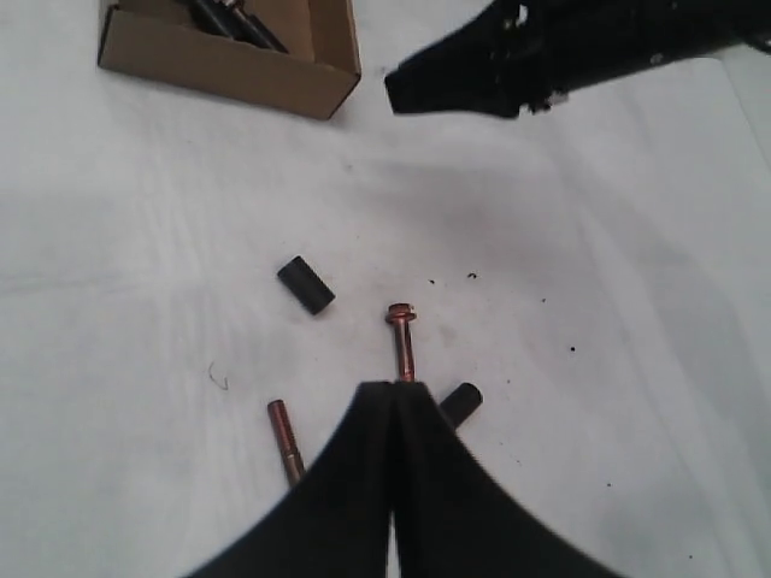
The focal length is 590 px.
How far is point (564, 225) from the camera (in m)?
0.531
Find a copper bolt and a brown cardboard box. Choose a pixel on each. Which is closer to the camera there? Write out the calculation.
Copper bolt: at (400, 316), depth ≈ 38.5 cm
Brown cardboard box: at (151, 39), depth ≈ 33.4 cm
Comparison: 33.4 < 38.5
Closer: brown cardboard box
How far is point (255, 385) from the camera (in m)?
0.326
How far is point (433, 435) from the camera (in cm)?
9.3
